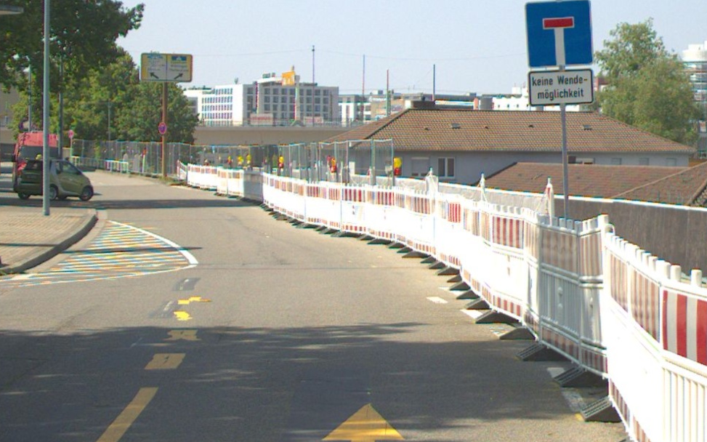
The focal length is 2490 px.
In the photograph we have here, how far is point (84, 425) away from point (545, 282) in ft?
22.9

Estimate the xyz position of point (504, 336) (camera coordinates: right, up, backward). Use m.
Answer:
(1.35, -1.02, -22.15)

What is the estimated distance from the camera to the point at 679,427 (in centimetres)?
1055

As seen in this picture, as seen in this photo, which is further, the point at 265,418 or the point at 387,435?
the point at 265,418

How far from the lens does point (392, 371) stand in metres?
18.4

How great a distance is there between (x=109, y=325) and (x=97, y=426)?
29.0 feet

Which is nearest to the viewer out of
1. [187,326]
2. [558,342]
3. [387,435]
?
[387,435]

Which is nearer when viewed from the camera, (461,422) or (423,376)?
(461,422)

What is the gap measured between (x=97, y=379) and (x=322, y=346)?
124 inches

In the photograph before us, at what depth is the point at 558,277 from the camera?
1924 cm

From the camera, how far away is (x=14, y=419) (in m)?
15.6

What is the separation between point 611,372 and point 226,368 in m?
3.65

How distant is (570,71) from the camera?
22.4 metres

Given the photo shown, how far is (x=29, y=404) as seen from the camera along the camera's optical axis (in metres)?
16.6

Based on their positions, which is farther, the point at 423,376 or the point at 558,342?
the point at 558,342

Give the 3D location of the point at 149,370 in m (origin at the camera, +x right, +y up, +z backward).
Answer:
(-1.50, -1.10, -18.46)

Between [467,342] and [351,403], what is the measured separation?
4.81 metres

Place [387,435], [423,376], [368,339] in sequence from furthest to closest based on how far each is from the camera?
[368,339]
[423,376]
[387,435]

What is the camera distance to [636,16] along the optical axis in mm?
22315

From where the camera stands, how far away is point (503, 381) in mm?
17490

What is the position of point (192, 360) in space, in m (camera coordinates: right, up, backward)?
(-1.25, -1.07, -19.35)

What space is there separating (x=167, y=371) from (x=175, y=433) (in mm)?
4148

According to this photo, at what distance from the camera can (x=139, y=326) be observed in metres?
23.9
